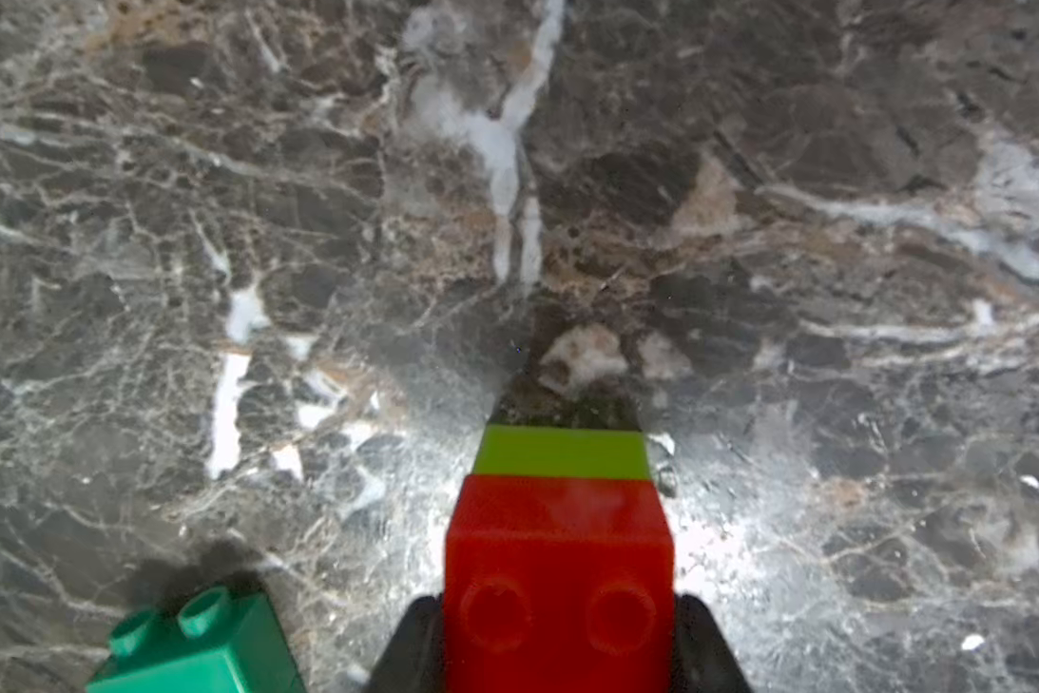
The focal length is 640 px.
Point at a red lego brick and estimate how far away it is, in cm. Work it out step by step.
Location: (556, 545)
Opposite edges: (446, 622), (672, 630)
Span in the image = √((672 - 446)² + (630 - 622)²) = 226 px
True span ≈ 3.0 cm
Distance from the camera = focal length · true span / span in the image = 640 · 3.0 / 226 = 8.5 cm
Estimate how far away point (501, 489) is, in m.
0.099
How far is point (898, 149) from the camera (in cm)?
11.6
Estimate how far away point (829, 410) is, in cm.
12.4
